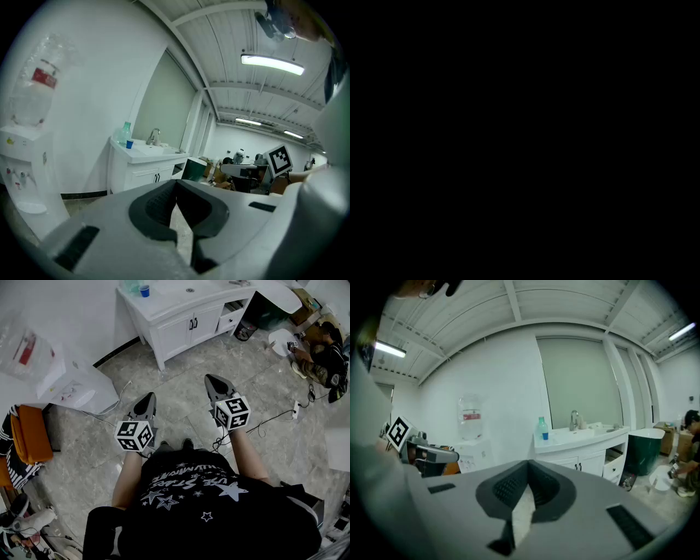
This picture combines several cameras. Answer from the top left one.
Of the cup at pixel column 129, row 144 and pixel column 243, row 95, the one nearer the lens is the cup at pixel column 129, row 144.
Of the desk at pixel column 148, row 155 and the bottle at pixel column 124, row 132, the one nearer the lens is the desk.
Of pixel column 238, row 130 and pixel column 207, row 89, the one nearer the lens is pixel column 207, row 89.
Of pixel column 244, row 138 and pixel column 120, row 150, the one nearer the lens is pixel column 120, row 150.
